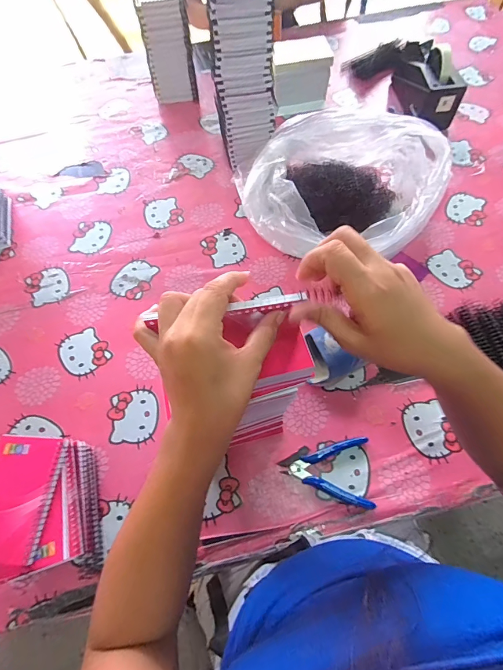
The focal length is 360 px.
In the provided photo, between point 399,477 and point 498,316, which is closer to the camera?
point 399,477

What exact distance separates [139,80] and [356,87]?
544 mm

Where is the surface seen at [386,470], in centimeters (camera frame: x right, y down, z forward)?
(18.1, 18.1, 48.4)

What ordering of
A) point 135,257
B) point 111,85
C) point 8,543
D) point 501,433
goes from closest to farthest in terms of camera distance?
point 501,433, point 8,543, point 135,257, point 111,85

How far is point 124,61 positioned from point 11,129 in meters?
0.36

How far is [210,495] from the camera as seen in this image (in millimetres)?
478

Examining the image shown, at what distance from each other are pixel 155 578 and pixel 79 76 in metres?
1.19

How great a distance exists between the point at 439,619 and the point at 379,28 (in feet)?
4.19

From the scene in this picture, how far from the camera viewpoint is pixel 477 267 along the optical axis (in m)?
0.63

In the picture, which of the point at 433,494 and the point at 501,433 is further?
the point at 433,494

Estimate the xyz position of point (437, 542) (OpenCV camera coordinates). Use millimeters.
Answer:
(622, 694, 1206)

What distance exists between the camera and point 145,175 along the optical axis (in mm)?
764

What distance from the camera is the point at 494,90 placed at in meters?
0.87

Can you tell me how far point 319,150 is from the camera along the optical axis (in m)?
0.69

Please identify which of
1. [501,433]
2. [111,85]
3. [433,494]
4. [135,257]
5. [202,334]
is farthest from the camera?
[111,85]

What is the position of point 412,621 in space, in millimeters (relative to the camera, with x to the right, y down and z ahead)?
(93, 166, 209)

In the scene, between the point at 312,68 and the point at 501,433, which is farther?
the point at 312,68

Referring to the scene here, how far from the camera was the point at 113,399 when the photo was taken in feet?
1.79

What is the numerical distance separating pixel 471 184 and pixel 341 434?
22.80 inches

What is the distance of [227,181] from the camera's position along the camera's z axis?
0.75 meters

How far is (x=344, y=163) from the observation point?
0.70 meters

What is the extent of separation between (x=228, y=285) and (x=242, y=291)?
354 mm

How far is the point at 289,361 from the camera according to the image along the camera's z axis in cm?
35.0
